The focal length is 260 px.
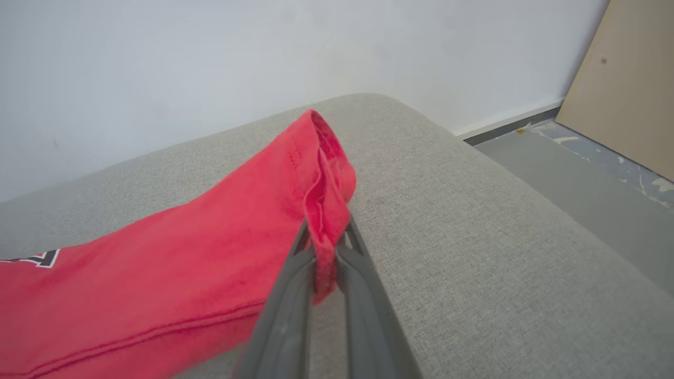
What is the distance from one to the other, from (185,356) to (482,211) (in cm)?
22.7

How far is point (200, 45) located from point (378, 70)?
32.4cm

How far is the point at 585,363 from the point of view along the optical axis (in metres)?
0.130

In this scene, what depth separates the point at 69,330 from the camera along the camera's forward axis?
150 mm

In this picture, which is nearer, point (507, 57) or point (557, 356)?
point (557, 356)

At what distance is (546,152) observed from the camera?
0.741 metres

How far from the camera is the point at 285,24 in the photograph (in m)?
0.416

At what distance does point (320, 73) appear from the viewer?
19.41 inches

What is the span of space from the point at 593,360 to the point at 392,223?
13.7 cm

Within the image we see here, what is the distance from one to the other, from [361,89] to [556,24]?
514mm

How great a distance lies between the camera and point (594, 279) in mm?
163

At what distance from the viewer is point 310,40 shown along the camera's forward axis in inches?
17.49

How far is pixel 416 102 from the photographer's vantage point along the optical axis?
62.0 cm

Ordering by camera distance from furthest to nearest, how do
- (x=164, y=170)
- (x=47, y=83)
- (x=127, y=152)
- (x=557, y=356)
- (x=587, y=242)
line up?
1. (x=127, y=152)
2. (x=47, y=83)
3. (x=164, y=170)
4. (x=587, y=242)
5. (x=557, y=356)

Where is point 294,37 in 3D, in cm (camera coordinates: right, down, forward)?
(-6.9, -25.4, 43.3)

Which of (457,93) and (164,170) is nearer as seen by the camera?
(164,170)

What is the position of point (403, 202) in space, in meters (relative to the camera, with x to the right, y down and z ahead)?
(0.056, 0.013, 0.216)

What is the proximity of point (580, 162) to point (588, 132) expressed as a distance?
0.159 meters

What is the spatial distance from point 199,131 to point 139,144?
0.109 m

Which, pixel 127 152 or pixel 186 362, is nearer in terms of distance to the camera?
pixel 186 362

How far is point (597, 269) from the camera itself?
168 millimetres

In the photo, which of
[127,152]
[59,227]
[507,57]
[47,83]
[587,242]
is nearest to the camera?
[587,242]

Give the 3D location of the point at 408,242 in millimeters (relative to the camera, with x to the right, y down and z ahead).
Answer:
(53, 40, 188)
